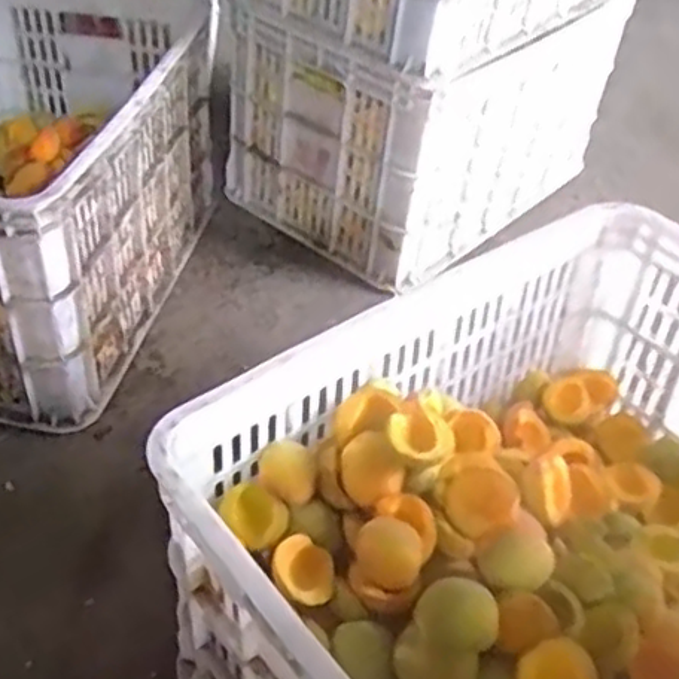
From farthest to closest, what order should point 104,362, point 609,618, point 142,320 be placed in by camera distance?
point 142,320 > point 104,362 > point 609,618

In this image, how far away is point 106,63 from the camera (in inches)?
47.73

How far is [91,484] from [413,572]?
514mm

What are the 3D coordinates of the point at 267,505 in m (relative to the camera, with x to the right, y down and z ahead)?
(-0.053, 0.122, 0.638)

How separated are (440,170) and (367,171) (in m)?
0.087

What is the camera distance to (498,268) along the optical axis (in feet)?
2.429

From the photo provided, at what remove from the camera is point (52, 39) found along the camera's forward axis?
1.186 m

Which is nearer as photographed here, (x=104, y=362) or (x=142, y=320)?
(x=104, y=362)

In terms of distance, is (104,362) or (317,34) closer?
(104,362)

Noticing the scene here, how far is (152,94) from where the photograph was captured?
0.907m

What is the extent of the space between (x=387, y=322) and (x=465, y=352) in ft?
0.365

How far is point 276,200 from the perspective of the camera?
122.4 cm

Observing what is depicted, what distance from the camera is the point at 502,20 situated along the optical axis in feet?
3.263

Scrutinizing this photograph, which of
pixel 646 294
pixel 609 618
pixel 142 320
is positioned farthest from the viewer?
pixel 142 320

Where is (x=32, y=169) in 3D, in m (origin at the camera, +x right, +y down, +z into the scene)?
(-0.403, -0.223, 1.129)

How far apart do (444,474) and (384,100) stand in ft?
1.647

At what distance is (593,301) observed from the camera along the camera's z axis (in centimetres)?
84.6

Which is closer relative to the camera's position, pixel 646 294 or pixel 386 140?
pixel 646 294

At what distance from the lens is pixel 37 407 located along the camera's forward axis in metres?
0.901

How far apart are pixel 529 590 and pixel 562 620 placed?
28 millimetres

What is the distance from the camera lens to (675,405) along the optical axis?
81.9cm

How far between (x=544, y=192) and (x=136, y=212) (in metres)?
0.631

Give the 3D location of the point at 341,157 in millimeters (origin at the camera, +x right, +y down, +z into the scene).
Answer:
(2, -222, 1072)
